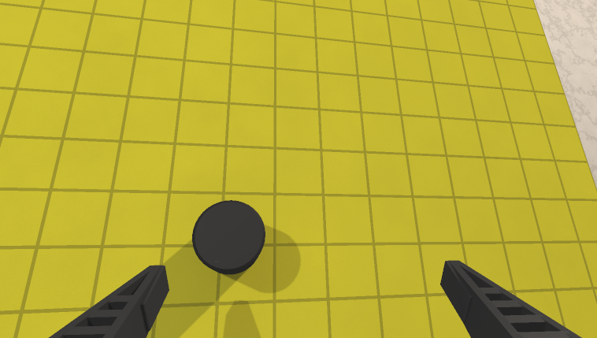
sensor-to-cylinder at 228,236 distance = 14.8 cm
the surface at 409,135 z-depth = 22.1 cm
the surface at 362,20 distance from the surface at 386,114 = 8.0 cm
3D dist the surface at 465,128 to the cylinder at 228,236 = 18.1 cm
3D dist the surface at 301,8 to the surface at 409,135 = 12.3 cm
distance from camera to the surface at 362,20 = 24.8 cm
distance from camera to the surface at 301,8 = 24.2 cm
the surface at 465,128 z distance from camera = 23.1 cm
